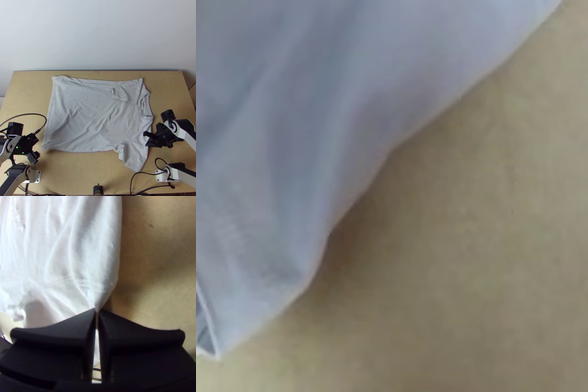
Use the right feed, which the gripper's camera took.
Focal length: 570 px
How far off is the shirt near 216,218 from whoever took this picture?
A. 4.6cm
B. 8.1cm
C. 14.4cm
C
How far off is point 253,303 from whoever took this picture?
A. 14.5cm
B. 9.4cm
A
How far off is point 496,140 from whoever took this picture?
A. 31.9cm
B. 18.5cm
B
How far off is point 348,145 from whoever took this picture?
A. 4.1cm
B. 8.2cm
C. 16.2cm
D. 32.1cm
C
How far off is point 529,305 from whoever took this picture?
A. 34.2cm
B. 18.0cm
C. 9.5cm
B
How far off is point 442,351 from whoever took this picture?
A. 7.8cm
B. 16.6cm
B
